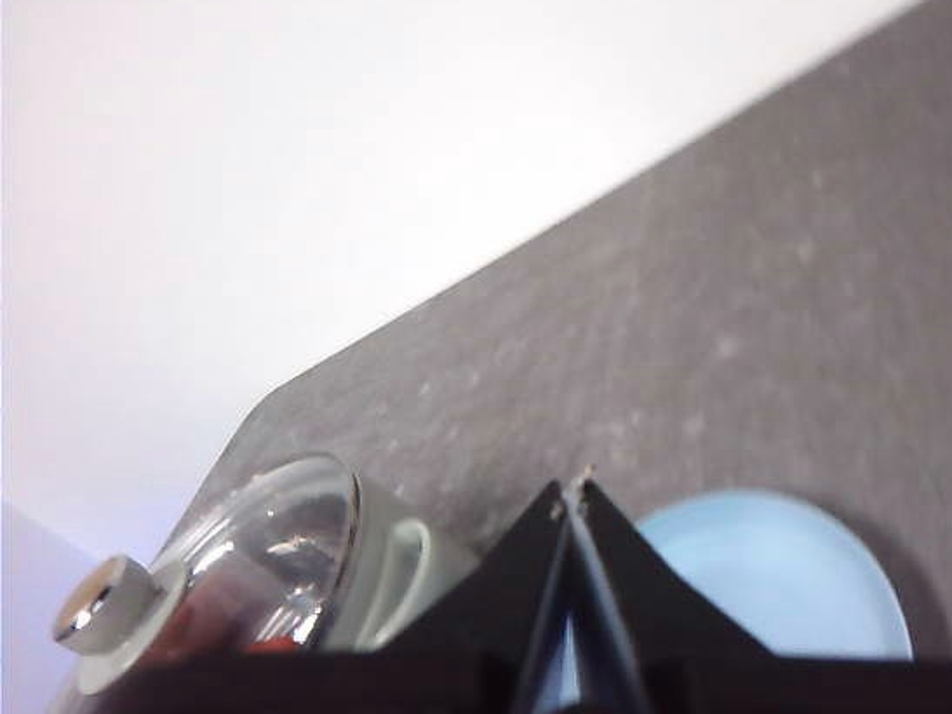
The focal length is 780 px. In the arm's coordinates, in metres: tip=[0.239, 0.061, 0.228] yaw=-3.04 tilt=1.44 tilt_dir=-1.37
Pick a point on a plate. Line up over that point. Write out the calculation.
Plate: pixel (773, 580)
Spot straight below the gripper: below the picture
Error right in the picture ~ -0.030 m
Error up in the picture ~ 0.160 m
Picture right, in the arm's axes = (cos(yaw), sin(yaw)) = (cos(-3.04), sin(-3.04)) = (-0.995, -0.101)
Picture up, in the arm's axes = (-sin(yaw), cos(yaw)) = (0.101, -0.995)
Move = error right * picture right + error up * picture up = -0.030 * (-0.995, -0.101) + 0.160 * (0.101, -0.995) = (0.046, -0.156) m
Goal = tip + move = (0.239, 0.061) + (0.046, -0.156) = (0.285, -0.095) m
Distance to move = sqrt(0.046**2 + (-0.156)**2) = 0.163 m
Lined up already (within 0.02 m)? 0.163 >= 0.02, so no
